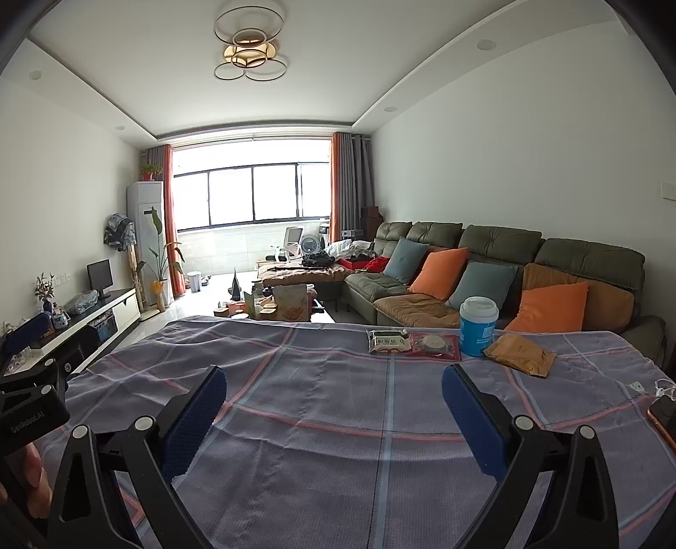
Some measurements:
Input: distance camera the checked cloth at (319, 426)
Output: It's 226 mm away.
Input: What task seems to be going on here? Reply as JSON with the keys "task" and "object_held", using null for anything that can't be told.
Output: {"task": null, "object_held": null}
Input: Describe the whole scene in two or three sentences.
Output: A bright living room is seen over a table covered with a greyish-purple cloth with red and light blue lines, with a few small items along its far side. Behind it are a long sofa with cushions, a cluttered low table and a wide window with curtains. Black gripper jaws with blue pads reach in from the bottom of the view.
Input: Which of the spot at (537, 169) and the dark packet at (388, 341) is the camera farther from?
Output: I think the spot at (537, 169).
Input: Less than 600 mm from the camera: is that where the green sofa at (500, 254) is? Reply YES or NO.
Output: NO
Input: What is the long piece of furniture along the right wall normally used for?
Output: Sitting and relaxing
